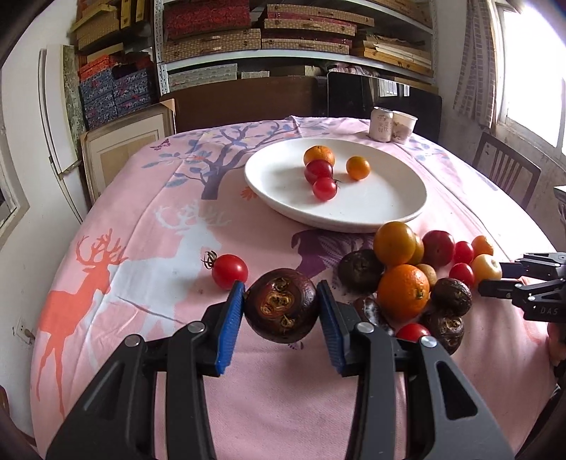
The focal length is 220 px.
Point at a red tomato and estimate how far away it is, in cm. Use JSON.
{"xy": [460, 272], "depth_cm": 16.1}
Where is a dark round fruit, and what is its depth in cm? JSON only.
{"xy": [282, 305], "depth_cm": 10.2}
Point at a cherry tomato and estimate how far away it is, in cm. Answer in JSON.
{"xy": [325, 189], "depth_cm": 25.2}
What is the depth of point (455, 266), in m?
0.169
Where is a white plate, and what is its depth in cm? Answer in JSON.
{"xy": [392, 194], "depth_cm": 28.4}
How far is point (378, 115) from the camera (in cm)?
46.5
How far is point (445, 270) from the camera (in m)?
0.183
